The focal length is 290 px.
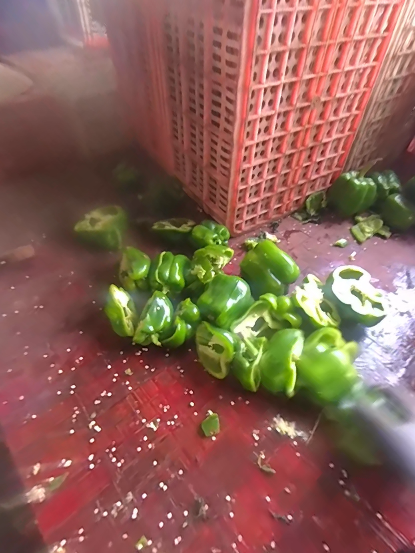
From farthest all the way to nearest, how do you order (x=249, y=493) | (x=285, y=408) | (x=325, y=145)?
(x=325, y=145), (x=285, y=408), (x=249, y=493)

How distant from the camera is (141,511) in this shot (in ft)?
1.11

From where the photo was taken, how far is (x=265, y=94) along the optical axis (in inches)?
18.97

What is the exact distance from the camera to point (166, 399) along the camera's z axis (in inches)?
16.53

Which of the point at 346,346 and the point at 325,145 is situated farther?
the point at 325,145

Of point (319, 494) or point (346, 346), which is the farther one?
point (346, 346)

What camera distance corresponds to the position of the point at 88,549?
317 millimetres

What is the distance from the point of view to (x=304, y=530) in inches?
13.00

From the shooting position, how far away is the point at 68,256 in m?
0.65

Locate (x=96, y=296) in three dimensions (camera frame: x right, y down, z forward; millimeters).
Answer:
(-214, 38, 563)

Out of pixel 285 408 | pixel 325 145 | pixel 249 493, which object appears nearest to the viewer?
pixel 249 493

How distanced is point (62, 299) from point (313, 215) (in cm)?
60.6

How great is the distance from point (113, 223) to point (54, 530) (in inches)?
21.58

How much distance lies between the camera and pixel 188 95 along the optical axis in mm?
614

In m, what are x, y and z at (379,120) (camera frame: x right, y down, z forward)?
(0.444, -0.404, 0.755)

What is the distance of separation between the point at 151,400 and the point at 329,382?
24.8 cm

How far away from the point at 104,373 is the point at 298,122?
1.874 ft

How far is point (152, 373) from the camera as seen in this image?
446mm

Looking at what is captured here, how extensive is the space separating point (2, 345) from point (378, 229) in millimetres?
809

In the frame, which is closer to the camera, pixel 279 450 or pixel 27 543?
pixel 279 450

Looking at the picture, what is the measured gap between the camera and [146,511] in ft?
1.11

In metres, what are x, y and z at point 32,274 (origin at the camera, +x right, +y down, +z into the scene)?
(-0.373, -0.004, 0.624)

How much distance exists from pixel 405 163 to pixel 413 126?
5.65 inches
